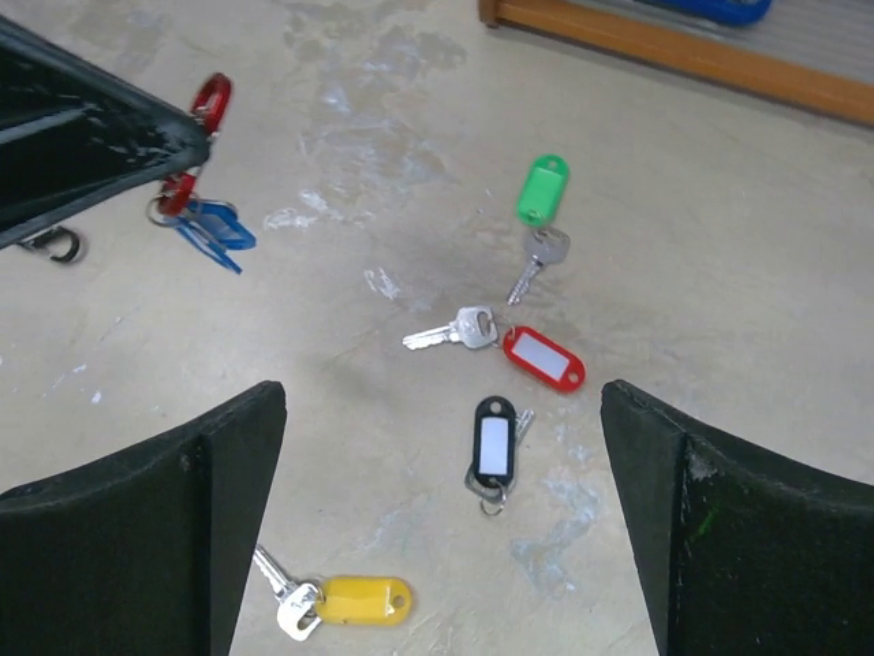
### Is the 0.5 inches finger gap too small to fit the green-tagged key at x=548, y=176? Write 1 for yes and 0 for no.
1

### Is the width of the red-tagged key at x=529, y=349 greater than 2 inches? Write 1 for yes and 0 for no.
0

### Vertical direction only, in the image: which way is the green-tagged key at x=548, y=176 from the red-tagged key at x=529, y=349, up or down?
Up.

